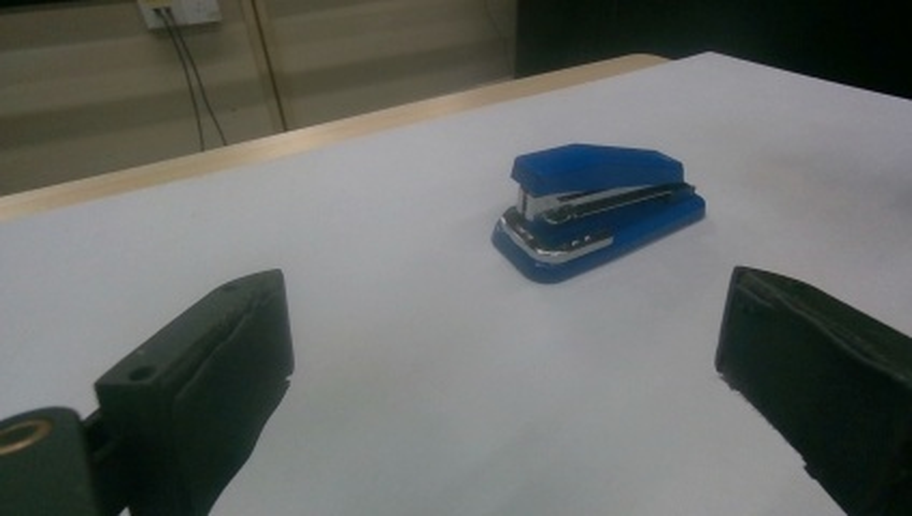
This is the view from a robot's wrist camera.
Width across the blue stapler near (605,196), please.
approximately 6.7 centimeters
Tell me how wide the blue top cover near (575,166) is.
approximately 2.3 centimeters
What distance is the blue stapler near (605,196) from the camera at?
approximately 26.6 centimeters
If I drew a straight line from the blue stapler near (605,196) to the blue top cover near (575,166), how long would it be?
approximately 3.9 centimeters
